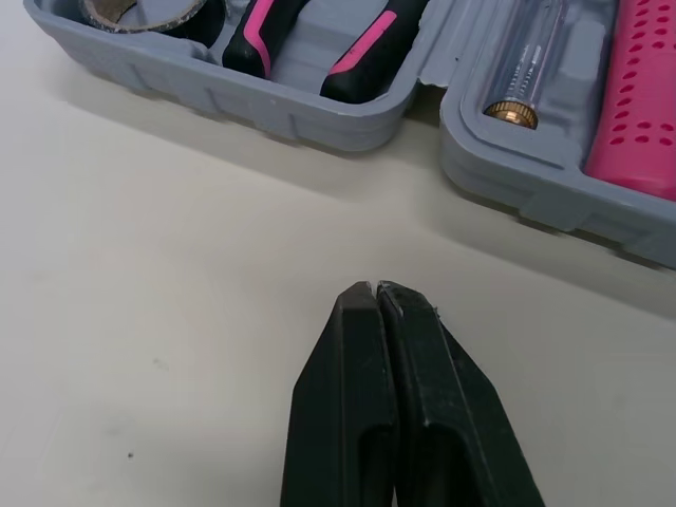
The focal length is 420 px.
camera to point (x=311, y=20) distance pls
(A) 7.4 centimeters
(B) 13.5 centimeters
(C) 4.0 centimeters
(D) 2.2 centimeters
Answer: (B) 13.5 centimeters
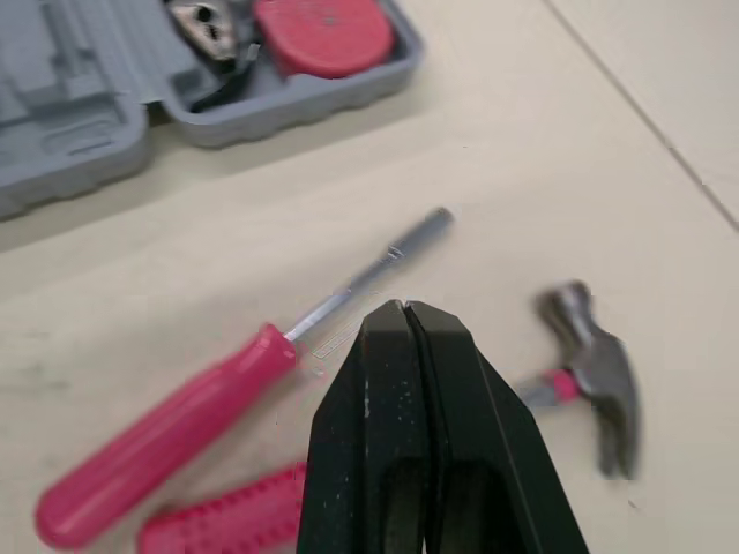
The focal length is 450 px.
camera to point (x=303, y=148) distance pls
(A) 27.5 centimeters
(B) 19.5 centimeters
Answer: (B) 19.5 centimeters
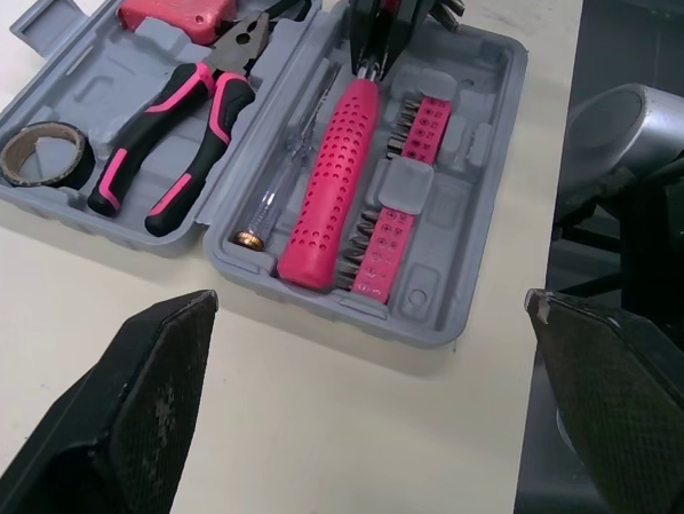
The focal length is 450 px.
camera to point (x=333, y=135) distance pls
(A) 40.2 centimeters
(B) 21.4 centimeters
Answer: (B) 21.4 centimeters
